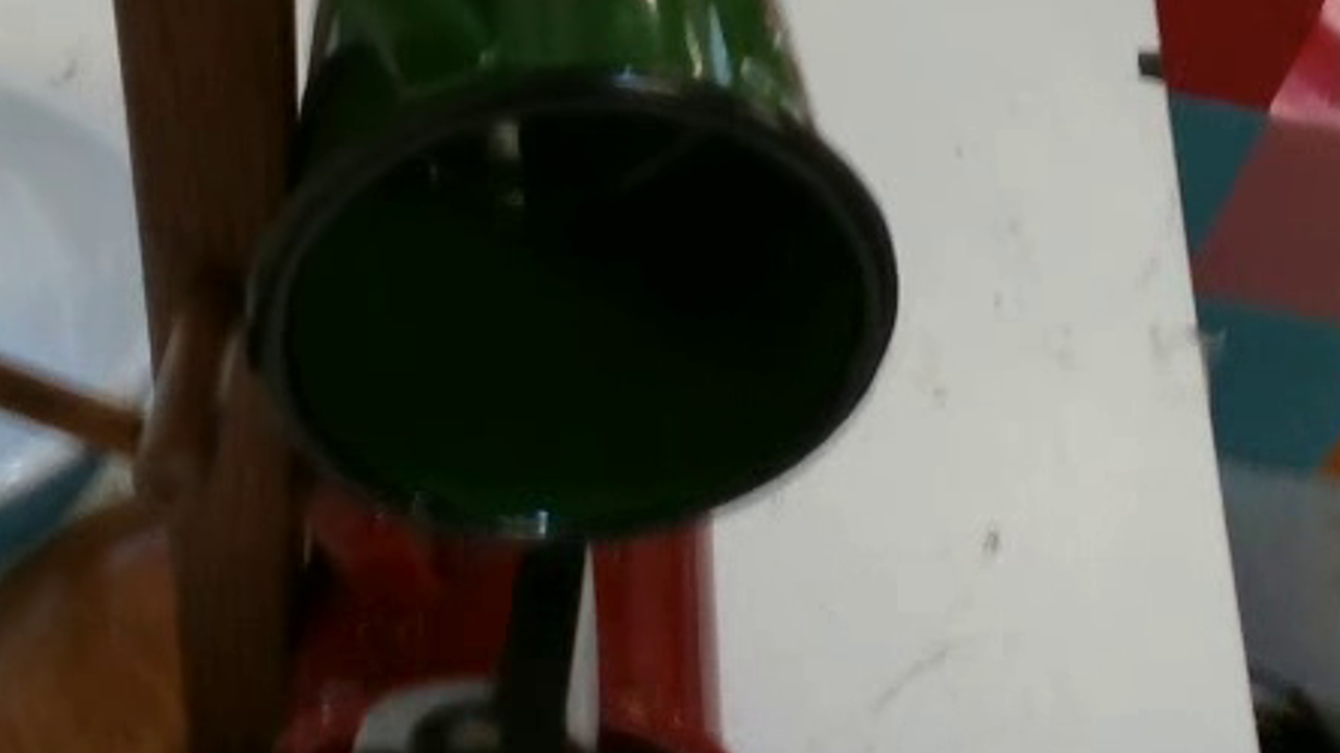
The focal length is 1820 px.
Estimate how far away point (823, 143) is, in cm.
23.7
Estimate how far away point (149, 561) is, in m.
0.45
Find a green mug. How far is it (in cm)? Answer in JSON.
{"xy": [573, 287], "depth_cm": 30.0}
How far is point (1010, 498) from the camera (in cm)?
51.8
